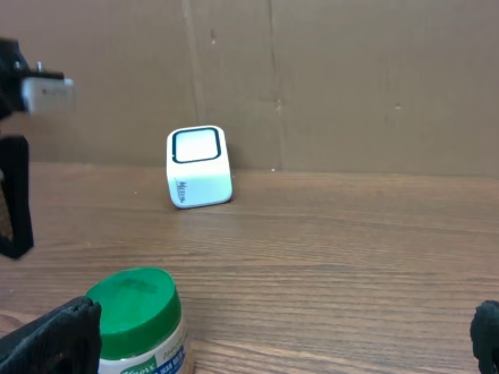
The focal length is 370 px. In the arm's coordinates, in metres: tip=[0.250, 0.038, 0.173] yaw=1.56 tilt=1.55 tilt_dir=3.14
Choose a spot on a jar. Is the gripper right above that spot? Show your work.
Jar: at (147, 362)
Spot straight below the gripper: below the picture
Offset right in the picture ≈ -0.106 m
Offset up in the picture ≈ 0.096 m
Picture right, in the arm's axes = (cos(yaw), sin(yaw)) = (cos(1.56), sin(1.56)) = (0.011, 1.000)
Picture up, in the arm's axes = (-sin(yaw), cos(yaw)) = (-1.000, 0.011)
Move = offset right × picture right + offset up × picture up = -0.106 × (0.011, 1.000) + 0.096 × (-1.000, 0.011) = (-0.097, -0.105) m
Goal = tip + move = (0.250, 0.038) + (-0.097, -0.105) = (0.153, -0.067) m
Length of the move = √((-0.097)² + (-0.105)²) = 0.143 m
Lined up (within 0.02 m)? 0.143 ≥ 0.02, so no
